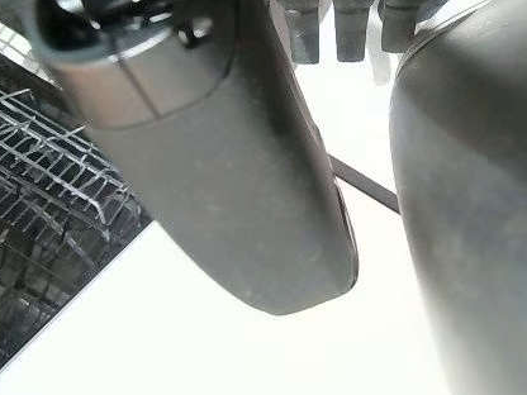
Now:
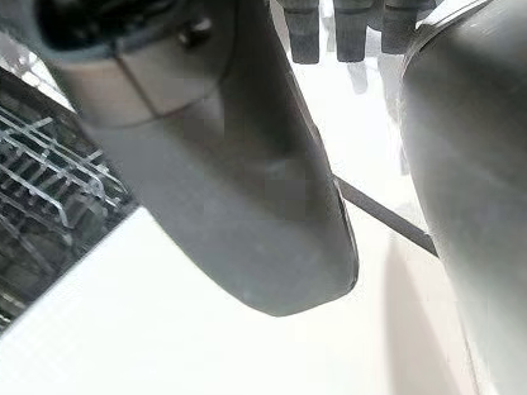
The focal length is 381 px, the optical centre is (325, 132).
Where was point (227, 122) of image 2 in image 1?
on the gripper
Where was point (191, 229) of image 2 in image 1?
on the gripper
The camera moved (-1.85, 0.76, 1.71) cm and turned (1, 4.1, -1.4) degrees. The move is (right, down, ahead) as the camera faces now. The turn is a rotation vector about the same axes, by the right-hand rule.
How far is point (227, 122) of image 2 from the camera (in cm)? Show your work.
In image 1: it moves with the camera, so can't triangulate
Depth ~ 4.9 cm
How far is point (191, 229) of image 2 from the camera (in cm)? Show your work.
In image 1: it moves with the camera, so can't triangulate
Depth ~ 5.8 cm
